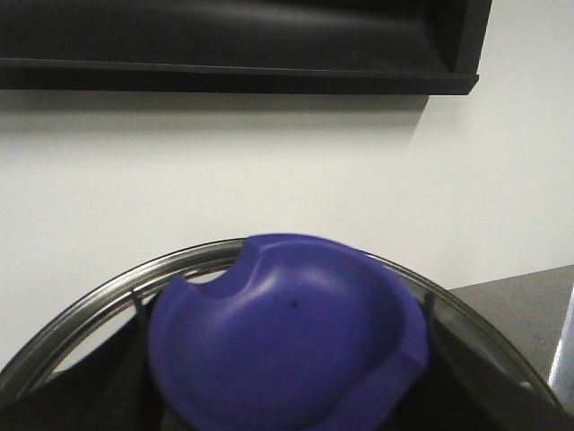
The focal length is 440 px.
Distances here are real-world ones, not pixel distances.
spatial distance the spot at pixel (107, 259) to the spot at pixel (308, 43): 0.303 m
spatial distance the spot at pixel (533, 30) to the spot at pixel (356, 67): 0.314 m
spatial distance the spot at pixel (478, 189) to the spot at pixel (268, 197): 0.326 m
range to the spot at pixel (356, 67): 0.447 m
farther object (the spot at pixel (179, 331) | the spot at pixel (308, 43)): the spot at pixel (308, 43)
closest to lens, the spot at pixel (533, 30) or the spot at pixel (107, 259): the spot at pixel (107, 259)
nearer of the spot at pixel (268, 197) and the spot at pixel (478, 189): the spot at pixel (268, 197)
